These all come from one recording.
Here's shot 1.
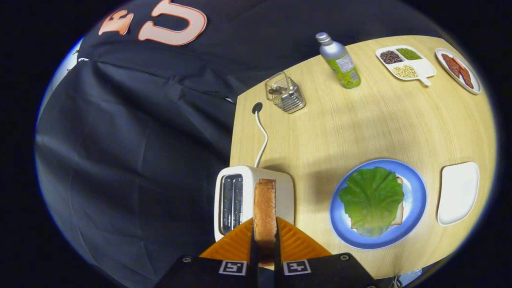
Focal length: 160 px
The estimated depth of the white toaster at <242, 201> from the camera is 271mm.
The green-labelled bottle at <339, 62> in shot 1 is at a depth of 264mm.
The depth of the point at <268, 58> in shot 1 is 633mm.
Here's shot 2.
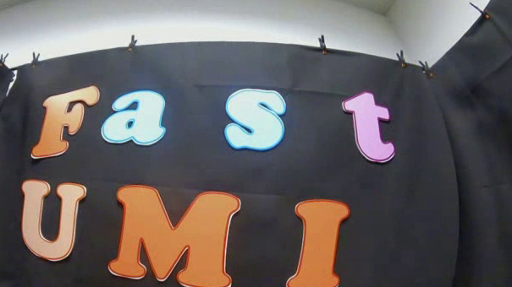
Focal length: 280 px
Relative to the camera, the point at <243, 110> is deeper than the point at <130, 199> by 112mm.
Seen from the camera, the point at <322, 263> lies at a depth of 665mm.
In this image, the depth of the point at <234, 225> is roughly 686mm.
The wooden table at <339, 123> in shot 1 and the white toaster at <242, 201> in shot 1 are 308mm apart.
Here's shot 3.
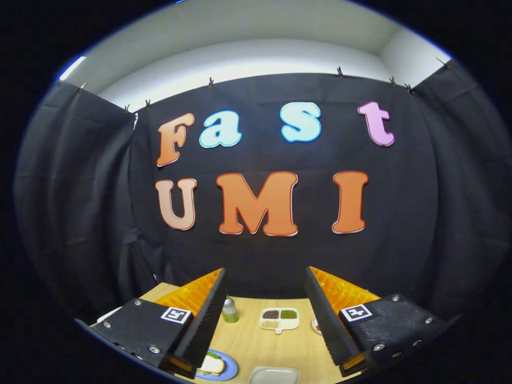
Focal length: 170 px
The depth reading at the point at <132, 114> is 940mm.
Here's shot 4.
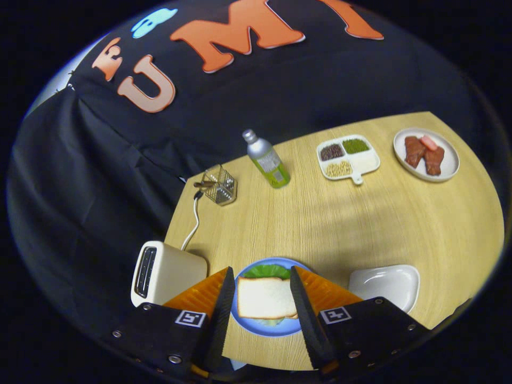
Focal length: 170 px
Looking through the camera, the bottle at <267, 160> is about 405mm away.
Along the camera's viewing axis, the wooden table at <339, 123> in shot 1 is 359mm out.
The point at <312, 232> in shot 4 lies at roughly 356mm from the camera.
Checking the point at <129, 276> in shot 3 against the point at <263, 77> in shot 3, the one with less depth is the point at <263, 77> in shot 3.
